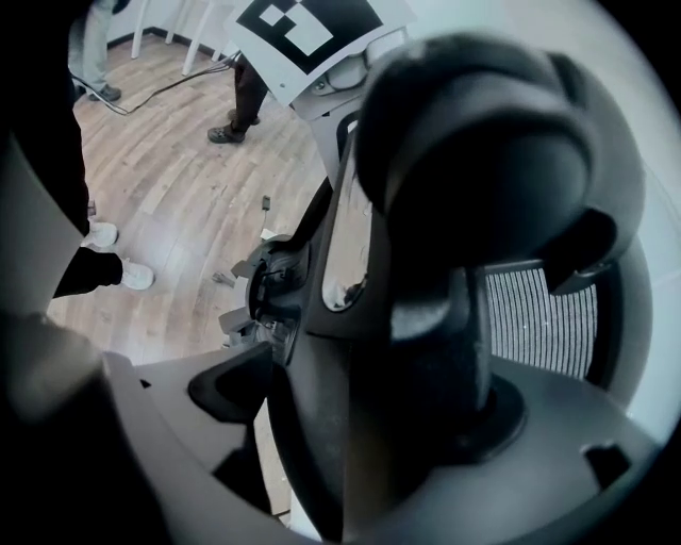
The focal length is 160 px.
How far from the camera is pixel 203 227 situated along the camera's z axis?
0.713 m

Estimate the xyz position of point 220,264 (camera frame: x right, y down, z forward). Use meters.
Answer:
(-0.676, -0.028, 0.772)

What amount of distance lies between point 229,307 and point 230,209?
581 mm

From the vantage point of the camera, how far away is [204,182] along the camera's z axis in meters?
0.714

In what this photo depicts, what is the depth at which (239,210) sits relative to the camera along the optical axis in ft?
2.858

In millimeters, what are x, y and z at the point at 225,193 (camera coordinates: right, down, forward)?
(-720, -470, 807)

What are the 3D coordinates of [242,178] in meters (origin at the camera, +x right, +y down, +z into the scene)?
(-0.668, -0.610, 0.888)

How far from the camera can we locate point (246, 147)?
0.911m

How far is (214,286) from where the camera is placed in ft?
2.410

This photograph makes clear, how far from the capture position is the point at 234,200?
0.849 meters

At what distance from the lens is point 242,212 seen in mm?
881

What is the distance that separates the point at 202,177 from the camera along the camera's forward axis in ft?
2.308

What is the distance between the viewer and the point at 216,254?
0.760 metres
